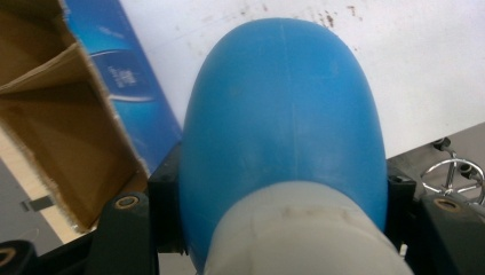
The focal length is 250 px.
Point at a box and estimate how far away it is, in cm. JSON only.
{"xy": [78, 128], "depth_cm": 30.3}
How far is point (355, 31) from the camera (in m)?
0.359
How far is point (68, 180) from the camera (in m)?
0.258
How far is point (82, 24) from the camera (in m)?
0.216
